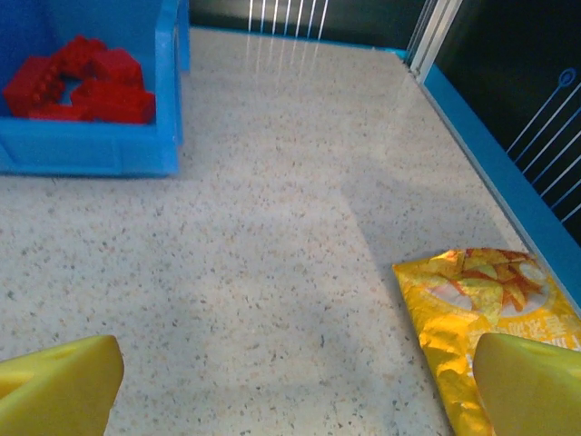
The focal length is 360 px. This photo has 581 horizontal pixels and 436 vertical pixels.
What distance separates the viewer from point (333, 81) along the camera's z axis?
1.499 ft

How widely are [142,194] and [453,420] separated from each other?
259mm

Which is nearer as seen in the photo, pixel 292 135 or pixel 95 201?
pixel 95 201

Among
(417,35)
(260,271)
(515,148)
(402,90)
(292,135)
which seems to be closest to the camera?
(260,271)

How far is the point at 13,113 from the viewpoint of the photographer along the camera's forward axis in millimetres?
289

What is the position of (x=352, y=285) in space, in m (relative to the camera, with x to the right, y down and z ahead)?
(0.044, 0.046, 0.257)

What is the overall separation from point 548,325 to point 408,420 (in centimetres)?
11.2

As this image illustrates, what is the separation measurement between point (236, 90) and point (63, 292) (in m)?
0.280

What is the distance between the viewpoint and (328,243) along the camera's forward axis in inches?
10.95

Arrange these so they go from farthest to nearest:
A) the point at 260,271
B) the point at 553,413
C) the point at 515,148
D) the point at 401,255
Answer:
the point at 515,148, the point at 401,255, the point at 260,271, the point at 553,413

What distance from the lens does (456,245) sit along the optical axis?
301 mm

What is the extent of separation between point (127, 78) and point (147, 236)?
17.5 centimetres

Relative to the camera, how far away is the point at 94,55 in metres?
0.336

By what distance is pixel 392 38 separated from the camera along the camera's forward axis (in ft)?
1.900

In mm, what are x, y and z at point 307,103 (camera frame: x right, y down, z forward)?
(18, -137, 411)

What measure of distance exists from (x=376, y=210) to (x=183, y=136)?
191 mm

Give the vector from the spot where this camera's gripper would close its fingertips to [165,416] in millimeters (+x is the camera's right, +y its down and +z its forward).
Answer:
(-67, 67, 91)

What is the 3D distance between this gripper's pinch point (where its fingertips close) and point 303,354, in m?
0.133

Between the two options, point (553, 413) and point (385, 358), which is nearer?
point (553, 413)

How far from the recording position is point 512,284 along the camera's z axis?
9.57 inches

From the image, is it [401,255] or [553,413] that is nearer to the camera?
[553,413]

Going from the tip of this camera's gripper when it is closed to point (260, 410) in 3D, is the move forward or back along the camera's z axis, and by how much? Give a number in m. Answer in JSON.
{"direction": "forward", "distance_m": 0.100}

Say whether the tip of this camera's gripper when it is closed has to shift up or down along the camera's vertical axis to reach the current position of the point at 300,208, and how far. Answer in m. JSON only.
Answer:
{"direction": "up", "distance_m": 0.046}

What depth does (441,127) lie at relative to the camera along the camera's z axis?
426 millimetres

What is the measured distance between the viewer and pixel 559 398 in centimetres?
6.6

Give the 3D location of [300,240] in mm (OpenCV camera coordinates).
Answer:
(7, 14, 276)

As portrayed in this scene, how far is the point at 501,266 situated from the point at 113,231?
0.927 ft
